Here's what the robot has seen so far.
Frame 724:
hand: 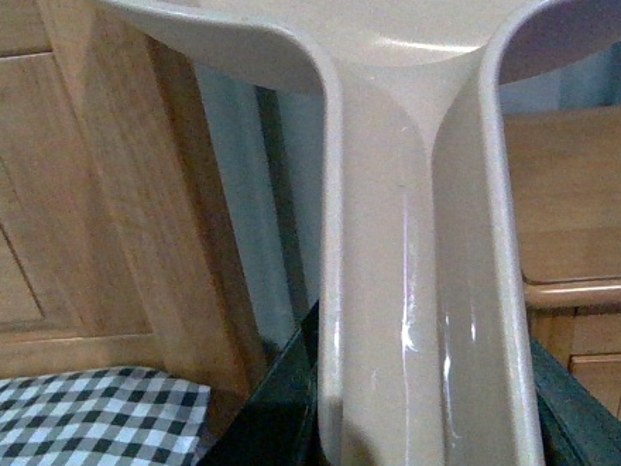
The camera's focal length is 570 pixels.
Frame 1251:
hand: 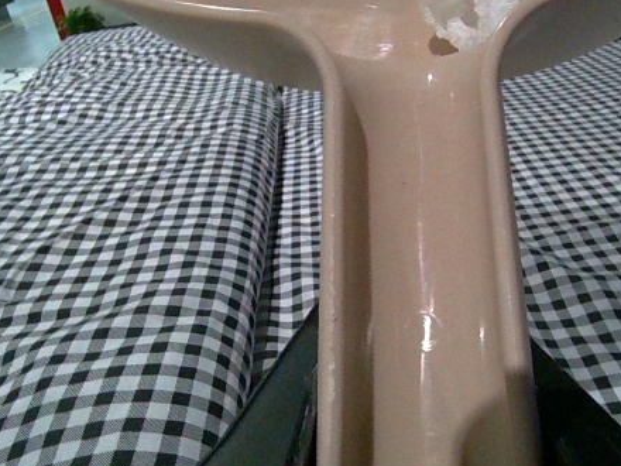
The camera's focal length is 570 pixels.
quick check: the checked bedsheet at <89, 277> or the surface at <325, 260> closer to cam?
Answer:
the surface at <325, 260>
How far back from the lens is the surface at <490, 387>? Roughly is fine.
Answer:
7 centimeters
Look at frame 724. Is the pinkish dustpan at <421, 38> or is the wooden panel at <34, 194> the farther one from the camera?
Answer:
the wooden panel
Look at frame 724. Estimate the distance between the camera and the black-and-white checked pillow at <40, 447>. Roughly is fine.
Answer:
37 centimeters
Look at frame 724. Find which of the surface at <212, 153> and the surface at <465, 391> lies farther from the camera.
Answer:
the surface at <212, 153>
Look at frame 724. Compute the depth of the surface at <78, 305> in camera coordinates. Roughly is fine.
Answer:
43 centimeters
